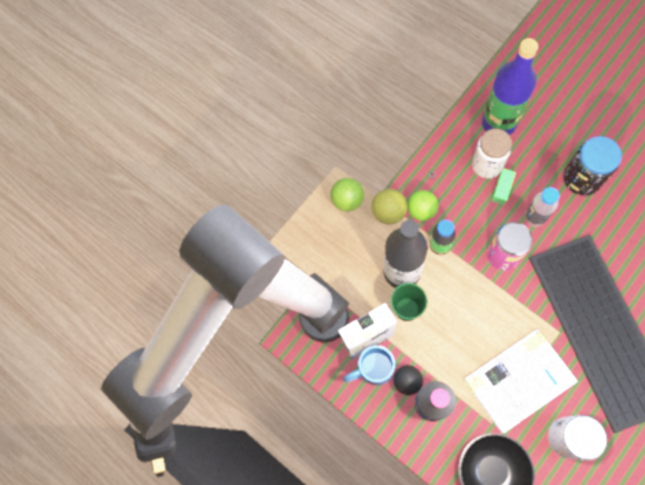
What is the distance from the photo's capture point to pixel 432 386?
3.984 ft

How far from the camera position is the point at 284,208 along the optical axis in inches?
85.76

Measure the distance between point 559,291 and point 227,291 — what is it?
0.884 meters

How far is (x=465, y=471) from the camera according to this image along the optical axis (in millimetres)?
1290

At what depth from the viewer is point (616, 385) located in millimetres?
1316

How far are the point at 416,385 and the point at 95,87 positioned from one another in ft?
5.320

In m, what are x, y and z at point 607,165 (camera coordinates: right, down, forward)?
(0.537, -0.145, 1.315)

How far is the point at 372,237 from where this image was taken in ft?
4.738

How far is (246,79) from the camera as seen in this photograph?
2.314m

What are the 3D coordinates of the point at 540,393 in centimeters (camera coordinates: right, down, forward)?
(40.7, 28.2, 131.8)

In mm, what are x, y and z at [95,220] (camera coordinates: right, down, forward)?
(-730, -71, 2211)

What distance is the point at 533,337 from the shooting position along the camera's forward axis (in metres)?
1.347

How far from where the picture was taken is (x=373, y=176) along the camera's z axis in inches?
86.09

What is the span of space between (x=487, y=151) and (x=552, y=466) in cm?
59.9

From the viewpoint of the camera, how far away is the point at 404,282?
4.403ft

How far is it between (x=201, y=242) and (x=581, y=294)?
926 mm

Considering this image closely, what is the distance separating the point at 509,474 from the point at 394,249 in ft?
1.563

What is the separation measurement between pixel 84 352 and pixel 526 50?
5.080 feet
